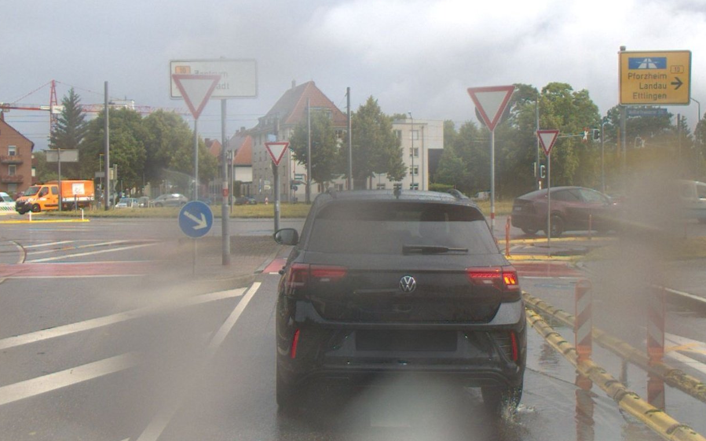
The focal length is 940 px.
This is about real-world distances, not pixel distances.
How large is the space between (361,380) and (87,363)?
3559 mm

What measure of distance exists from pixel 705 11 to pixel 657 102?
6.54 ft

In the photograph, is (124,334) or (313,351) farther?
(124,334)

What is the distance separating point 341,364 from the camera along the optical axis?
241 inches

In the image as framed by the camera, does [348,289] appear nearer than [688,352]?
Yes

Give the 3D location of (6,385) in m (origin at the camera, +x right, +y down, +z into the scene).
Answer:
(-2.86, 1.30, 7.72)

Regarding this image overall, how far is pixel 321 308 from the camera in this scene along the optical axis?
614 cm

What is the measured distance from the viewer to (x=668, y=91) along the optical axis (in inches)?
776

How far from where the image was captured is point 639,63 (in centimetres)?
1978

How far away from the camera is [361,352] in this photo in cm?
609

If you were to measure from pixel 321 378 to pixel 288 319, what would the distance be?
1.39 ft

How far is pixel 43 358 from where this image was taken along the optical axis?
891 centimetres

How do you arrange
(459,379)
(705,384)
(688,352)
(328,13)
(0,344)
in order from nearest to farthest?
(459,379) < (705,384) < (688,352) < (0,344) < (328,13)

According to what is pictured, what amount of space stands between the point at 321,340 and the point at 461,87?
10295 mm

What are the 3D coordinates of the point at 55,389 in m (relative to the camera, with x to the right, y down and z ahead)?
(-2.35, 1.28, 7.43)

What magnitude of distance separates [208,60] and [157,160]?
5.02 m

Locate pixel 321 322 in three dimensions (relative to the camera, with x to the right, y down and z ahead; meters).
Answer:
(-0.21, 0.64, 6.12)

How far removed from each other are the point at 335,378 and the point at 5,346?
5.08 m

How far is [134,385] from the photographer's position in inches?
301

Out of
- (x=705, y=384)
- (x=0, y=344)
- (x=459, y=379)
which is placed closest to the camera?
(x=459, y=379)

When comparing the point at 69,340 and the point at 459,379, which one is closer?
the point at 459,379

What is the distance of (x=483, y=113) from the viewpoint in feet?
51.4

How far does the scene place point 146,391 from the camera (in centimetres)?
700
